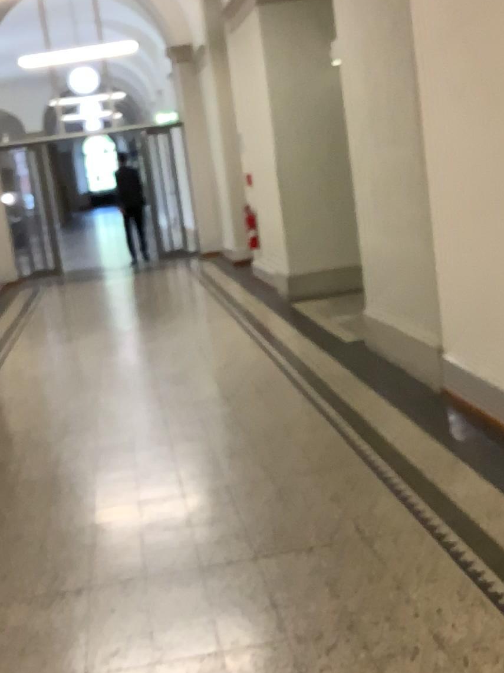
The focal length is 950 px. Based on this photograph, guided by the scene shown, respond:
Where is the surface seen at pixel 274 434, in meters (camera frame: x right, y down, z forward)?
(0.12, 0.50, 4.87)

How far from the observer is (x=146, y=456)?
15.6 feet

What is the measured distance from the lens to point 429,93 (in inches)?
189

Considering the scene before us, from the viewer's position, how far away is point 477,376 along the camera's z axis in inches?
187

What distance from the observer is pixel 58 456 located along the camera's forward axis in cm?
495

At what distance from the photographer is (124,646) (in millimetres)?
2890

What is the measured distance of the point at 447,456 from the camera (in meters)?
4.23

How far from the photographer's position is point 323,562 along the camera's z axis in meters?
3.33

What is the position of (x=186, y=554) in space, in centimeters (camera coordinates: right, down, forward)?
(-24, 80, 353)

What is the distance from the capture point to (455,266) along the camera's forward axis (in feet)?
15.6

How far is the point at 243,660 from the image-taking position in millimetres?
2735

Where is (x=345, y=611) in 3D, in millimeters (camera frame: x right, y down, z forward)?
(288, 847, 2957)
